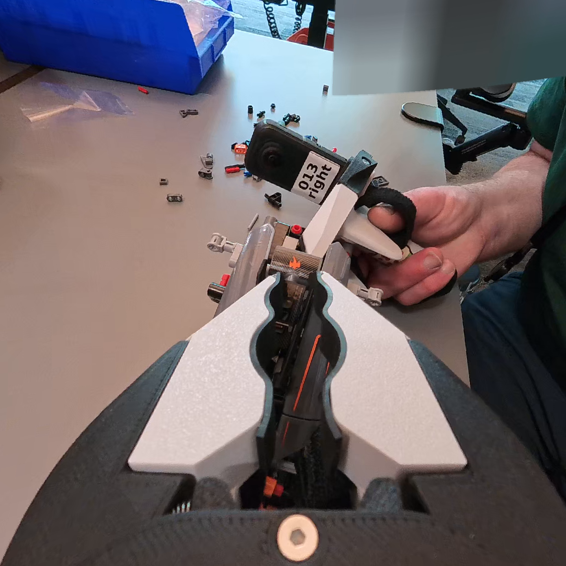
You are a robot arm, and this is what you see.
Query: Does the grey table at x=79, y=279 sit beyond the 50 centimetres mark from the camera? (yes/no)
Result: no
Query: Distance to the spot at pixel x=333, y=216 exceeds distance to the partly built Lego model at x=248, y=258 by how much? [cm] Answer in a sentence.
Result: The spot at pixel x=333, y=216 sits 2.9 centimetres further back.
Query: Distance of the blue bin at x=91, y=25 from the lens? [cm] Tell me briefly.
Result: 45.9 centimetres or so.
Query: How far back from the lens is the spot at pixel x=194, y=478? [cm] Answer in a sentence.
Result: It's 6.0 centimetres away.
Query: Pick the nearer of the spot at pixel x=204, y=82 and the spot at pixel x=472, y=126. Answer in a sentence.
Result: The spot at pixel x=204, y=82 is closer.
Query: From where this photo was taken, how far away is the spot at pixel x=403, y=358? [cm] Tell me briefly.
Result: About 8.5 centimetres from the camera.
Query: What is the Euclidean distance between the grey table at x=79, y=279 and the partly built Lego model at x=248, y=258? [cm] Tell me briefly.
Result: Around 19.8 centimetres.
